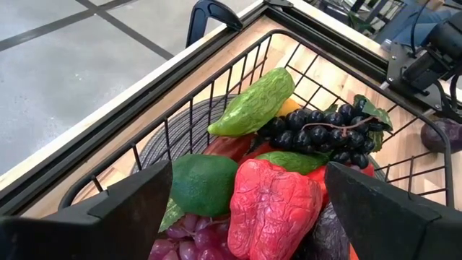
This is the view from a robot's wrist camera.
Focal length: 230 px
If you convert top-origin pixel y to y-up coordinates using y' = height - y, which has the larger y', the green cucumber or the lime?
The green cucumber.
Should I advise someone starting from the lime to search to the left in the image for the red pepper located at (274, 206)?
No.
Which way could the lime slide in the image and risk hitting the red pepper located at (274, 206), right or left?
Right.
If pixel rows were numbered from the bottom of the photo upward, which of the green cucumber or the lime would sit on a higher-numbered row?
The green cucumber.
